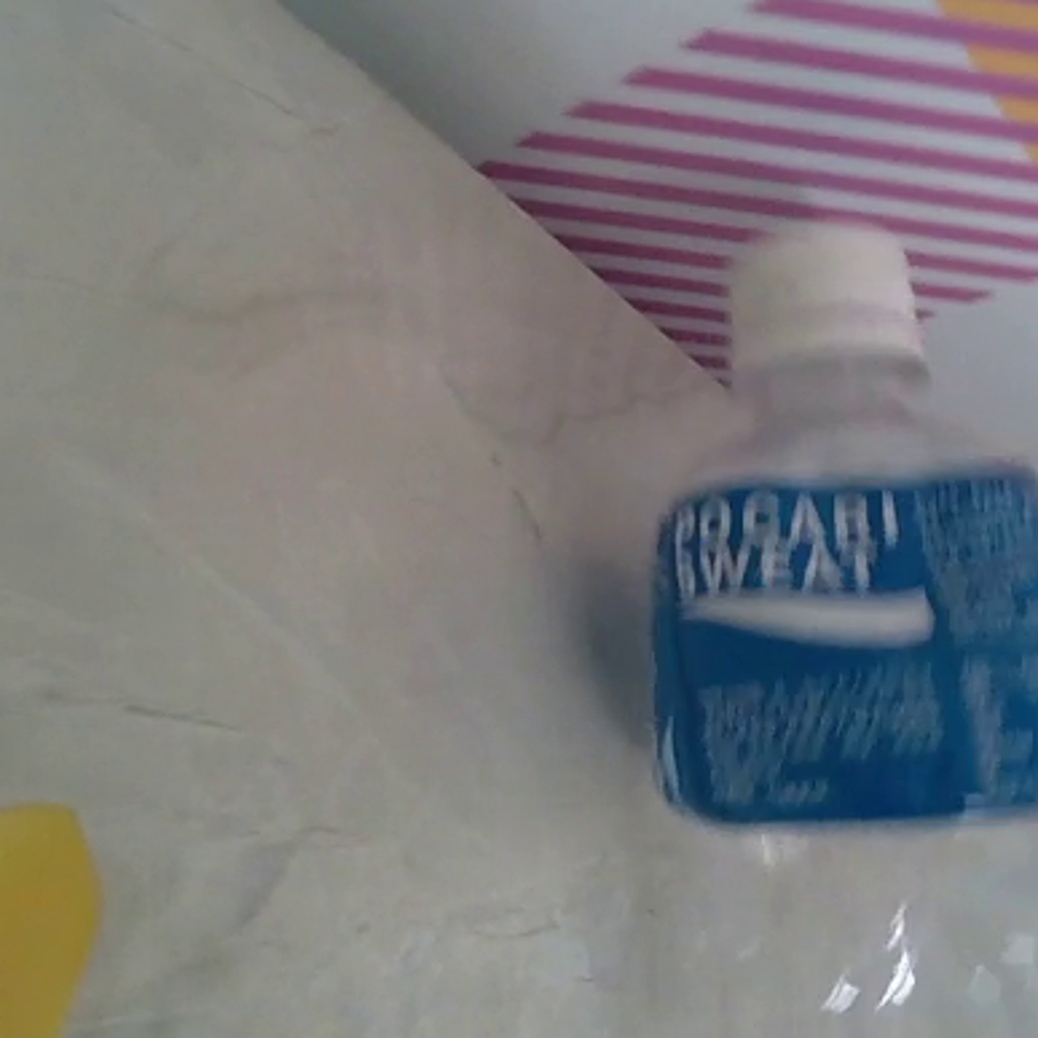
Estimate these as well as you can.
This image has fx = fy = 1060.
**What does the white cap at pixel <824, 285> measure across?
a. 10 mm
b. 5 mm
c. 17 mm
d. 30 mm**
d. 30 mm

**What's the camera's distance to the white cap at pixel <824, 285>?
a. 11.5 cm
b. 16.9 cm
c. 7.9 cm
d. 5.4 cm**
b. 16.9 cm

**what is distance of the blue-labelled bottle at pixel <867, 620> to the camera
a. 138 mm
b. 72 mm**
a. 138 mm

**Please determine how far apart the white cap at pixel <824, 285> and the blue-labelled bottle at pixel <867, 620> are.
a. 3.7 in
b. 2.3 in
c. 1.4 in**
b. 2.3 in

